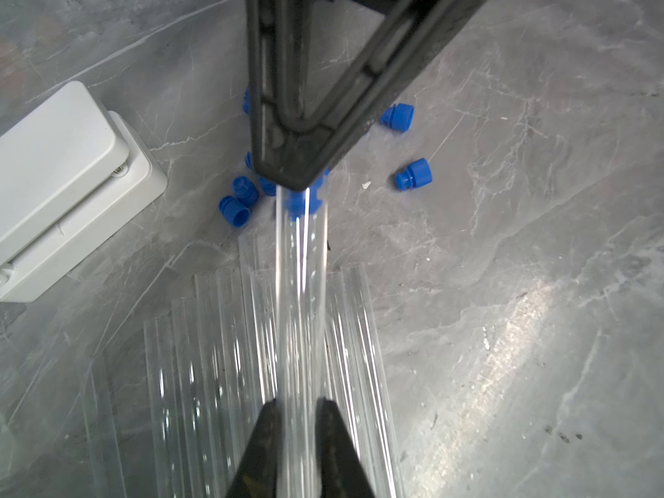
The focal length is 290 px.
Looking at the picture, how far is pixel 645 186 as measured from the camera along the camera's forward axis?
0.629 feet

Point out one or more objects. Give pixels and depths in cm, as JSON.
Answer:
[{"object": "counter", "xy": [579, 305], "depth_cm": 18.0}]

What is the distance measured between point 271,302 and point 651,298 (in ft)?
0.711

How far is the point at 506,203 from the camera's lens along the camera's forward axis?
195 millimetres

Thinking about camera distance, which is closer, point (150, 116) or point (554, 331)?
point (554, 331)

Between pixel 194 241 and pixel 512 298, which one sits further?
pixel 194 241

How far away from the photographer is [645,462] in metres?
0.162

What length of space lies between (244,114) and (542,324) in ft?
0.782

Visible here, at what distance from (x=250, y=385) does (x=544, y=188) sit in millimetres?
218

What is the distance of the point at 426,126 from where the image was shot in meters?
0.210

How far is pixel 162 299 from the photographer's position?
0.638ft

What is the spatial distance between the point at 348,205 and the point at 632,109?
0.187 meters

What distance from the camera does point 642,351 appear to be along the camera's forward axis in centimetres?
17.3

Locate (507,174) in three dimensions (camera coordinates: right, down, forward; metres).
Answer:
(0.111, -0.045, 0.198)

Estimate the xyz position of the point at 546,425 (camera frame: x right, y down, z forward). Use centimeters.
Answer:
(11.4, 8.9, 16.7)

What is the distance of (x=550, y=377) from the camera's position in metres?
0.172

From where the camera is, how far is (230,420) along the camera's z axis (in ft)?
0.576

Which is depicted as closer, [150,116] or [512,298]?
[512,298]
